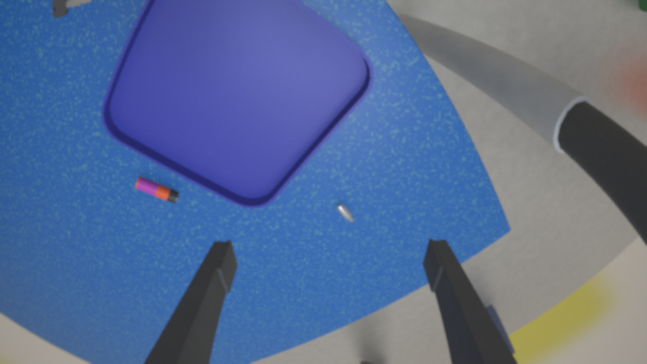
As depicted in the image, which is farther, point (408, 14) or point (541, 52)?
point (541, 52)

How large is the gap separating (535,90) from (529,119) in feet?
0.138

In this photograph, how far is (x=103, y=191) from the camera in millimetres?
296

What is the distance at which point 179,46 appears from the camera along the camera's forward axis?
8.55 inches

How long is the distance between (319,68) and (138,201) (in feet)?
0.853

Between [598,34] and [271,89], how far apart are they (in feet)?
5.284

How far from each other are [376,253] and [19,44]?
1.731ft

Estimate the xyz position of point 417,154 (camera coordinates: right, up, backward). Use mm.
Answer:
(105, 31, -320)

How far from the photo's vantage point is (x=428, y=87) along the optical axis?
0.272m

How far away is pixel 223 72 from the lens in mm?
239

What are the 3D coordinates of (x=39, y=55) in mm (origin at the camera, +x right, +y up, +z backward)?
(-291, 129, -186)

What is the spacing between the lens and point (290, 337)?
566 mm

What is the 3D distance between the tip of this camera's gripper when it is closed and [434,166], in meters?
0.248

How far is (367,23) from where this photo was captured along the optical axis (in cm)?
22.9

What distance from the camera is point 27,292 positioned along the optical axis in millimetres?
421

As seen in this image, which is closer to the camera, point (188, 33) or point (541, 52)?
point (188, 33)

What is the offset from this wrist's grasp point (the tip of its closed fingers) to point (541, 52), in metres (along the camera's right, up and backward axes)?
(0.900, 0.566, -0.798)

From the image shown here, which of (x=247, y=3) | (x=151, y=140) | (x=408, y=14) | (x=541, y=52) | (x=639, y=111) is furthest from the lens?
(x=639, y=111)

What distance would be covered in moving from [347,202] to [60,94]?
0.353 m

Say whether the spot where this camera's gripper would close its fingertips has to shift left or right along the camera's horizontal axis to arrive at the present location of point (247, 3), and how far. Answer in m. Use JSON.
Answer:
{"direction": "left", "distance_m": 0.064}

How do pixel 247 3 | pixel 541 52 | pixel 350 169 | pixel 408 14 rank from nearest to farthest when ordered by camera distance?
1. pixel 247 3
2. pixel 350 169
3. pixel 408 14
4. pixel 541 52

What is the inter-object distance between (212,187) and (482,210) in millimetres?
367

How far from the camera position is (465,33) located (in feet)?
2.864

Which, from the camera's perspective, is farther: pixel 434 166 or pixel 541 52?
pixel 541 52

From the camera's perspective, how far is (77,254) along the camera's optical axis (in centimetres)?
35.9

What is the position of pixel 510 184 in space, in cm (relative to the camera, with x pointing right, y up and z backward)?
(98.5, -1.3, -135.5)
